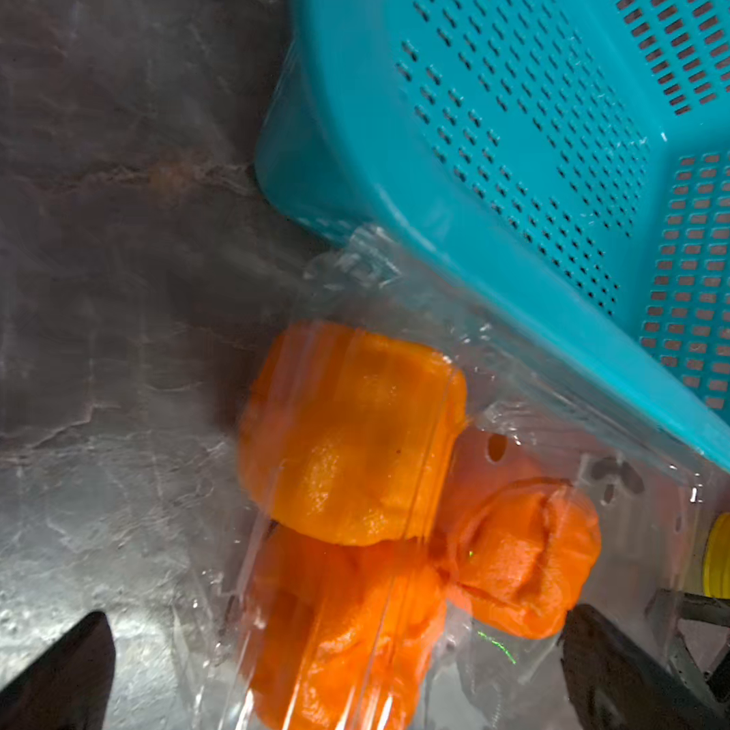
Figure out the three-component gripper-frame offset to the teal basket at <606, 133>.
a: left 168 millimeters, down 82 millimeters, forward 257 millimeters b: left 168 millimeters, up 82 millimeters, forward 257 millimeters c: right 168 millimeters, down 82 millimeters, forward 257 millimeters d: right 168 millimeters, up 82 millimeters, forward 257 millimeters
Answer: d
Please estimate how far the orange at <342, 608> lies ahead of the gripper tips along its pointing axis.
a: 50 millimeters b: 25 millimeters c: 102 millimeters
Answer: b
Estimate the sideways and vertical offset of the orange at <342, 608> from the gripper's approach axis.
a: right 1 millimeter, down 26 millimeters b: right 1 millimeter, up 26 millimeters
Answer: a
